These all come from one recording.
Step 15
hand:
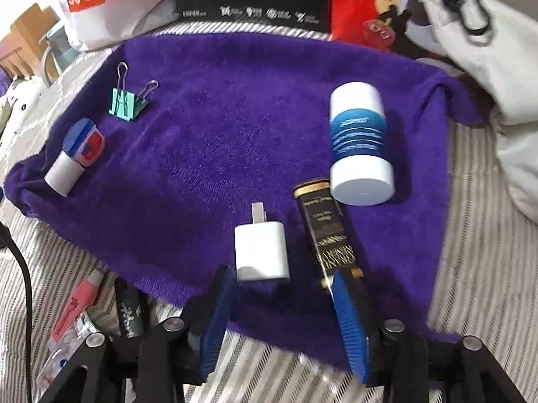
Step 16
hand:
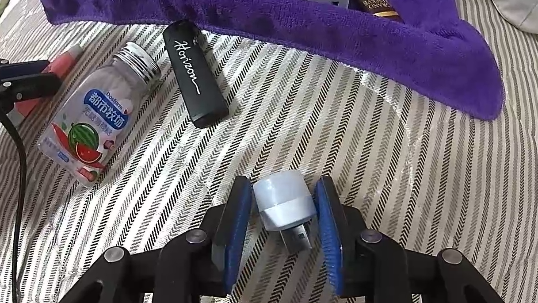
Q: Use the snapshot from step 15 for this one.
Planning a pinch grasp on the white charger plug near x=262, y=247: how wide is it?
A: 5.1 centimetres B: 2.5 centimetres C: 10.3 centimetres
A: B
